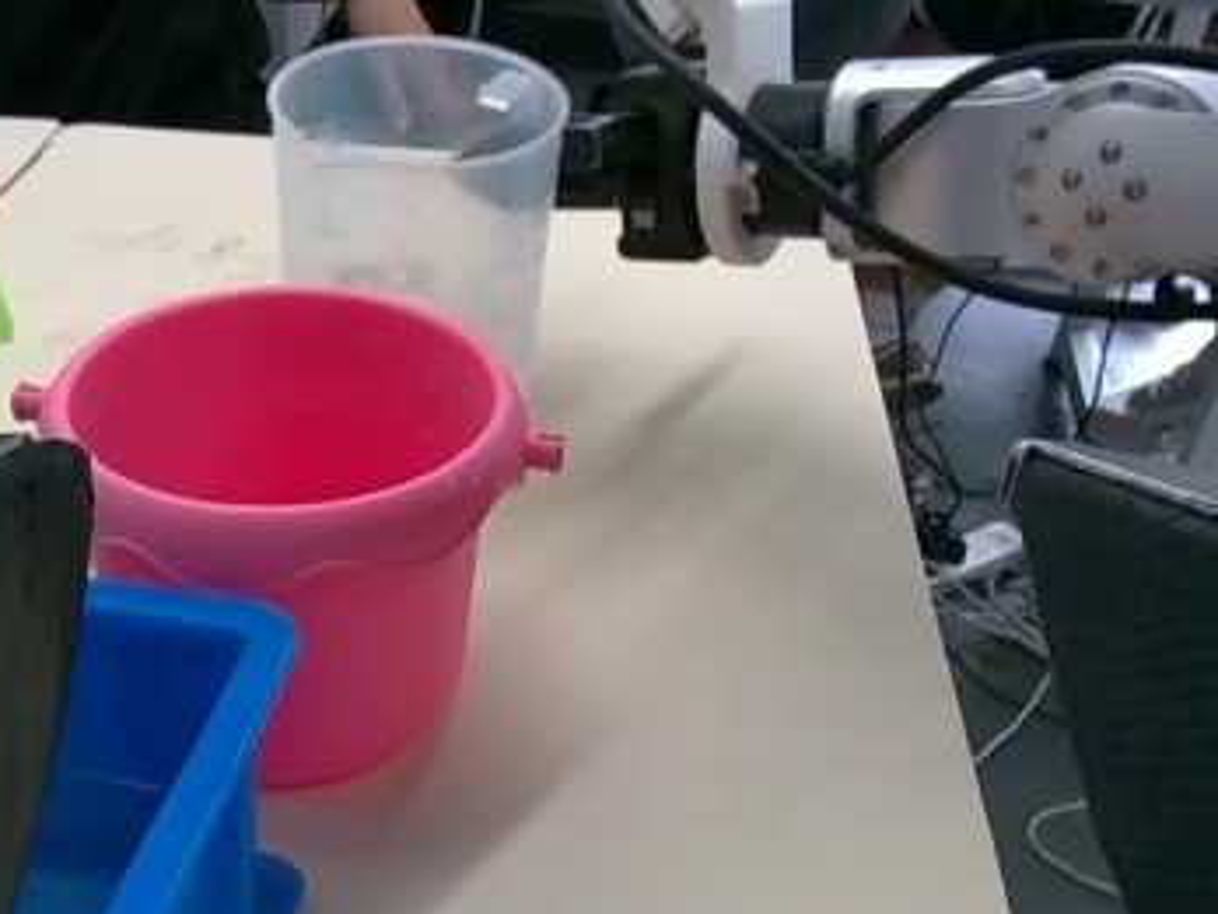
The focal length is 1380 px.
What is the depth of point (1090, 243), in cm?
37.8
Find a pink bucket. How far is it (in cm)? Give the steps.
Pixel: (302, 446)
Edge pixels: (181, 301), (457, 681)
Size in pixels = sqrt((457 - 181)^2 + (681 - 301)^2) = 470 px
Actual size: about 12.0 cm
Depth = focal length * actual size / size in pixels = 1380 * 12.0 / 470 = 35.2 cm
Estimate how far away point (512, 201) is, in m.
0.404
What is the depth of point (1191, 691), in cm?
7.7
